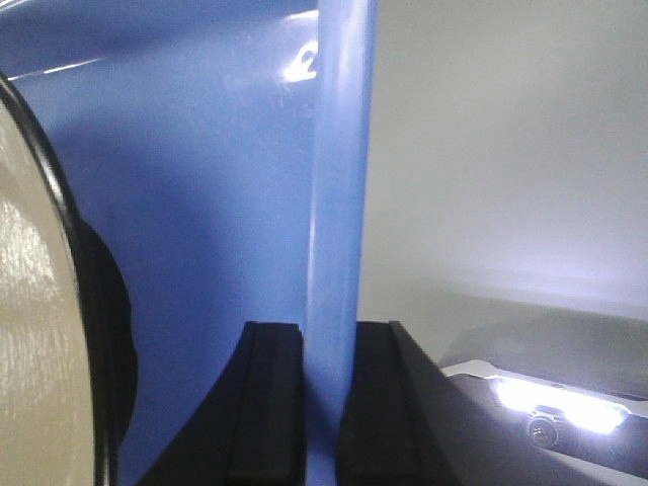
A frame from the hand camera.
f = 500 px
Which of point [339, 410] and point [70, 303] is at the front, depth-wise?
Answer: point [339, 410]
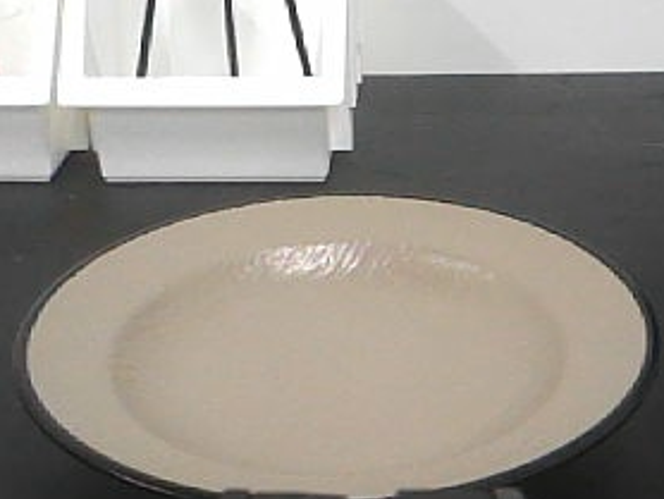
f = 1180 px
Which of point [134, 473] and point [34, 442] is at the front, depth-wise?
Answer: point [134, 473]
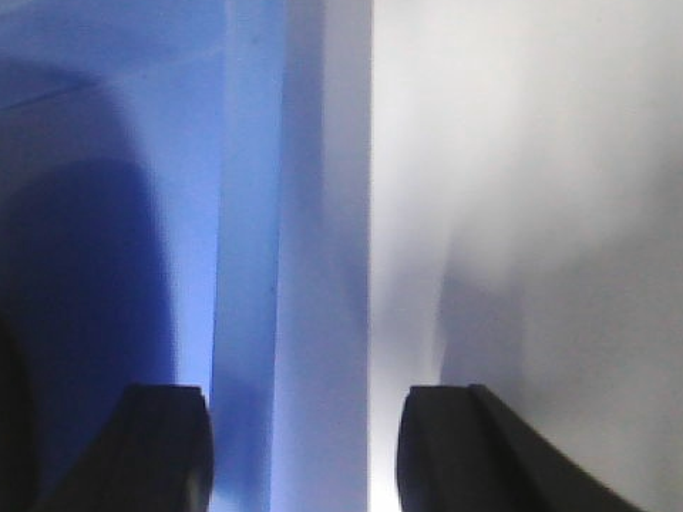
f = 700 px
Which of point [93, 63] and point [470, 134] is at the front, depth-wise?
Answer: point [470, 134]
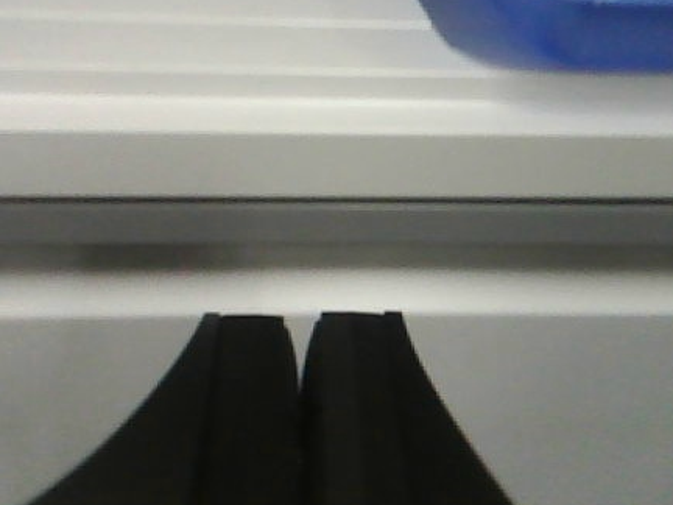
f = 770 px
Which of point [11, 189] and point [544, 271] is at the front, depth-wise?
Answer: point [11, 189]
